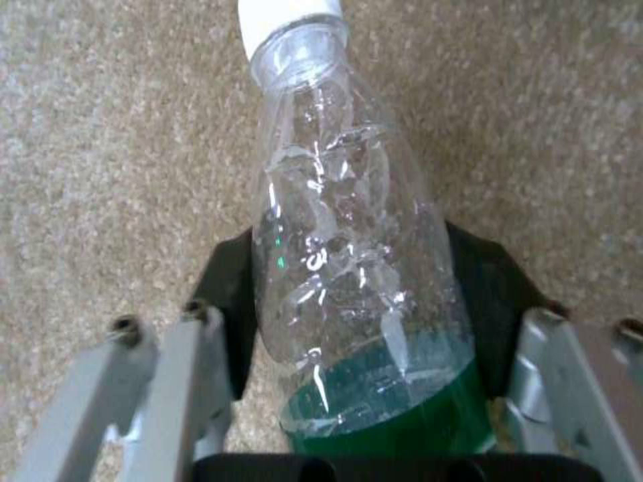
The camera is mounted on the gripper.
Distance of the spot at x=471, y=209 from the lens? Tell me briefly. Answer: 12.7 centimeters, roughly.
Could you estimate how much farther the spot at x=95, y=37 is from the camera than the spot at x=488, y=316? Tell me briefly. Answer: Around 5.2 centimeters deeper.
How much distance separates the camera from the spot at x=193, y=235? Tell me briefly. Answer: I'd estimate 14.0 centimeters.
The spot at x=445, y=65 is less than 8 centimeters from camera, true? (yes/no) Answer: No
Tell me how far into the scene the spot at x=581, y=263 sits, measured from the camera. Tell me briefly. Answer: Maybe 12.2 centimeters.
